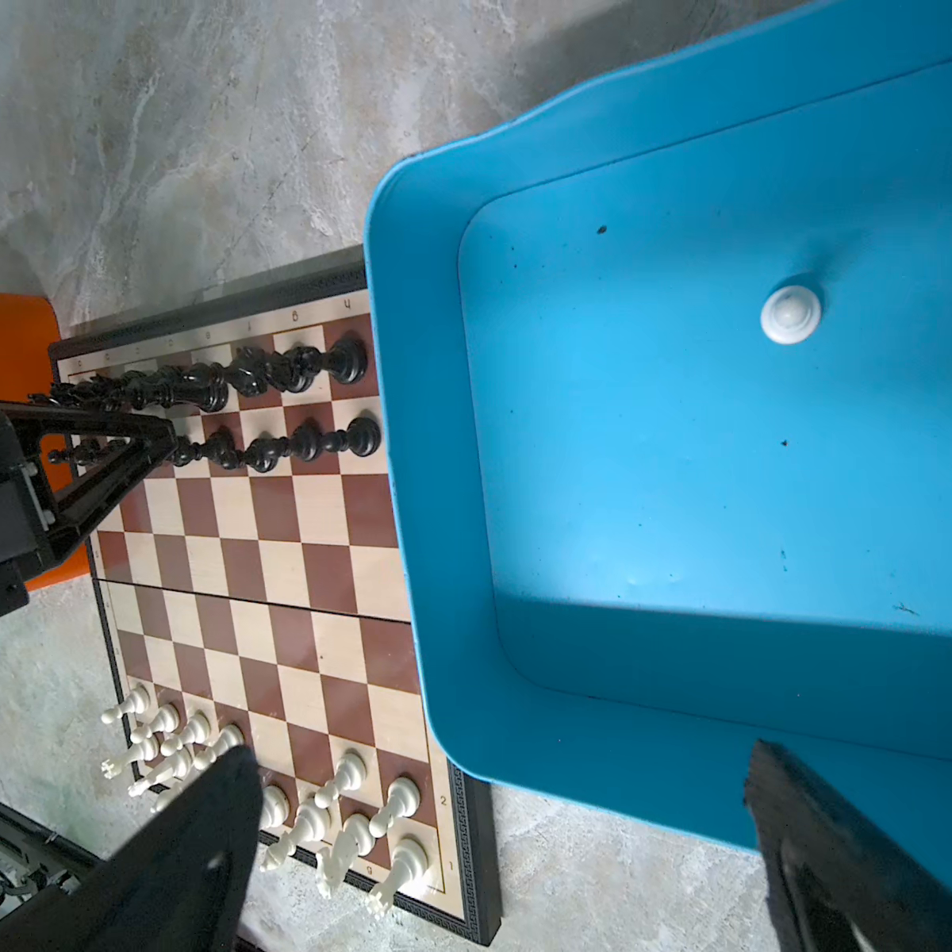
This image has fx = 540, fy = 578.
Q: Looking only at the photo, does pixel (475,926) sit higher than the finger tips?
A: No.
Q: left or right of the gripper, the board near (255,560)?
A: It's left for the board near (255,560).
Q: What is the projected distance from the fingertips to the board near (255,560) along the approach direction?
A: 16.7 cm in the pointing direction.
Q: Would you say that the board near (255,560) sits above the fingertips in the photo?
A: Yes.
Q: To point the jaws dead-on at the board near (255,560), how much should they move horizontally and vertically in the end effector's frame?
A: You'd move 12.4 cm left and 7.7 cm down.
